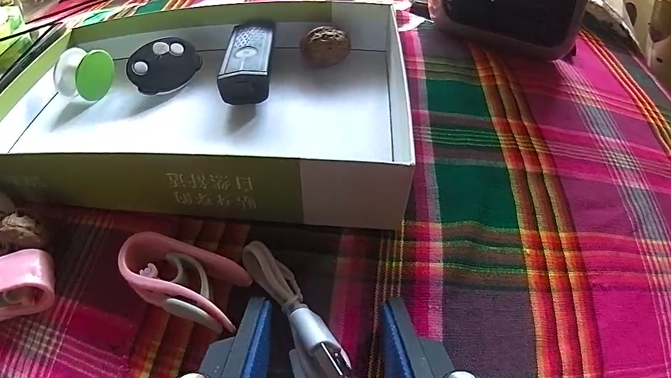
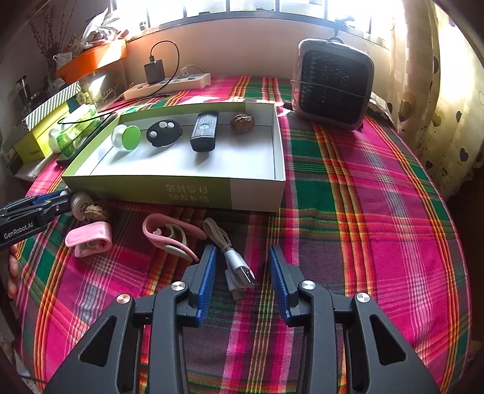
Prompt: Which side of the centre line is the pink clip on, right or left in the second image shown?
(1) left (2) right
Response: 1

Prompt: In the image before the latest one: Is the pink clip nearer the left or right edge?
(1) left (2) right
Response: 1

